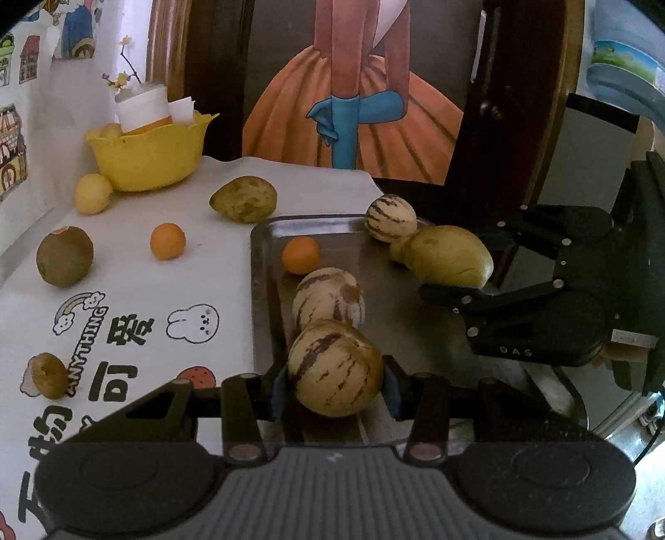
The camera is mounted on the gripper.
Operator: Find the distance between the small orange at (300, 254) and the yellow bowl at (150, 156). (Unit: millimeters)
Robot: That's roughly 273 millimeters.
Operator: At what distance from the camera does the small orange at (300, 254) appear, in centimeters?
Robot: That's 25.0 centimeters.
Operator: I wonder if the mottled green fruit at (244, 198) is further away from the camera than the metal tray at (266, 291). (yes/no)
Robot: yes
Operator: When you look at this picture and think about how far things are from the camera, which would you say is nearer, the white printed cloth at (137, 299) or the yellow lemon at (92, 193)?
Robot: The white printed cloth sits closer.
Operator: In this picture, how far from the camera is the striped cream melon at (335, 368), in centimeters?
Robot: I'd say 12.8 centimeters.
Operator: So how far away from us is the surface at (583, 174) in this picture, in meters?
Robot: Looks like 0.499 meters.
